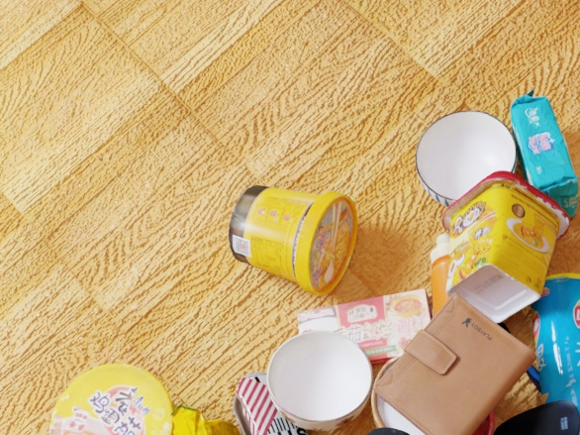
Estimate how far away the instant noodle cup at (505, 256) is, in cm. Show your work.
Edge pixels: (519, 176), (448, 293)
Actual span ≈ 14.7 cm
Apparent span = sqrt((519 - 448)^2 + (293 - 176)^2) = 137 px
Focal length ≈ 910 px
Depth = focal length * actual span / apparent span = 910 * 14.7 / 137 = 97.6 cm
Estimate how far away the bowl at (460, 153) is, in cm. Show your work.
Edge pixels: (418, 176), (508, 128)
Actual span ≈ 12.0 cm
Apparent span = sqrt((508 - 418)^2 + (176 - 128)^2) = 102 px
Depth = focal length * actual span / apparent span = 910 * 12.0 / 102 = 107.1 cm
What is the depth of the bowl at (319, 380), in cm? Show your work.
Edge pixels: (266, 377), (373, 377)
Actual span ≈ 11.6 cm
Apparent span = 373 - 266 = 107 px
Depth = focal length * actual span / apparent span = 910 * 11.6 / 107 = 98.7 cm
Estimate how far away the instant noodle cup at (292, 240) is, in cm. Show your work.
Edge pixels: (228, 238), (356, 238)
Actual span ≈ 14.8 cm
Apparent span = 356 - 228 = 128 px
Depth = focal length * actual span / apparent span = 910 * 14.8 / 128 = 105.2 cm
